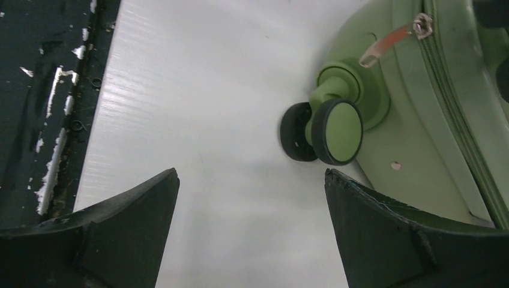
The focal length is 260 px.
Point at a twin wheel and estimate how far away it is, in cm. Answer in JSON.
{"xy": [336, 121], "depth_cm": 19.8}
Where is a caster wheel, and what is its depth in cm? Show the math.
Position in the image: (298, 148)
Edges: (293, 105), (300, 161)
Apparent size = √((300 − 293)² + (161 − 105)²) = 56 px
True size ≈ 4.9 cm
Depth = focal length × true size / apparent size = 260 × 4.9 / 56 = 22.8 cm
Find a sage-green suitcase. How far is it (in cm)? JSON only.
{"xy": [405, 112], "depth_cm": 19.4}
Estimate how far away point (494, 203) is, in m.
0.186
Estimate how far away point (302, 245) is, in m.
0.230
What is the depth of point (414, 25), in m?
0.158
